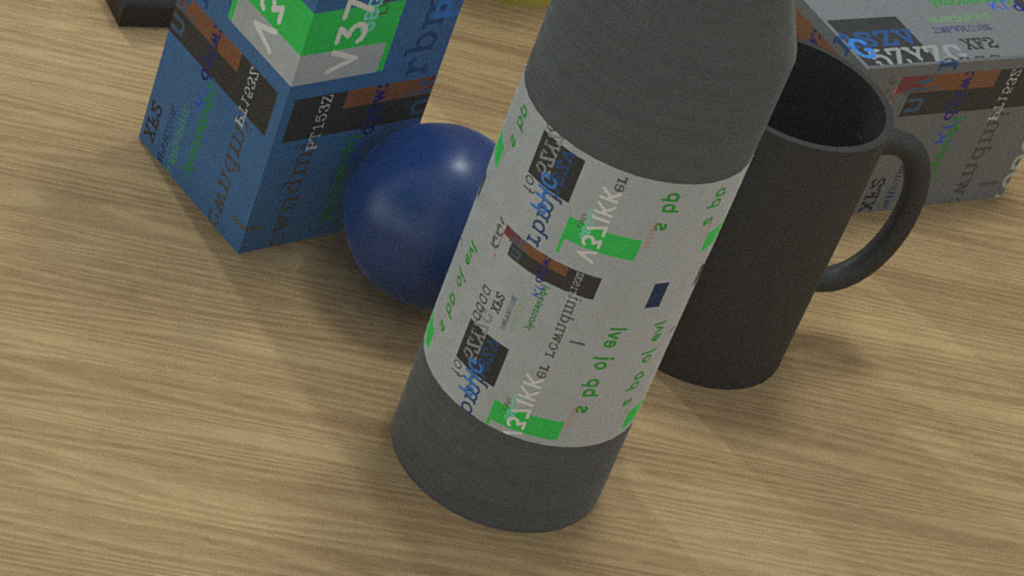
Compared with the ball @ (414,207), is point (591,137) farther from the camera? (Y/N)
N

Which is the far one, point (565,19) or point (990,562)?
Point (990,562) lies farther out.

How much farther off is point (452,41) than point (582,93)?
Point (452,41) is farther by 32.1 centimetres.

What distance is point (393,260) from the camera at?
Roughly 95.1 centimetres.

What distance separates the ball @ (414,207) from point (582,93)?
About 14.5 centimetres apart.

